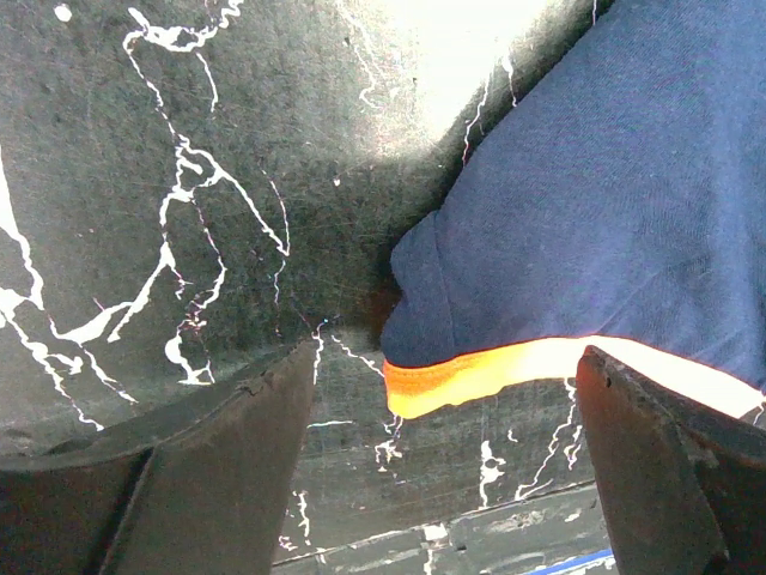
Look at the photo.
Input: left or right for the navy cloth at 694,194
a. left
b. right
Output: b
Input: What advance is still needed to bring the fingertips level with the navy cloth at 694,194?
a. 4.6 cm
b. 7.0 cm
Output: a
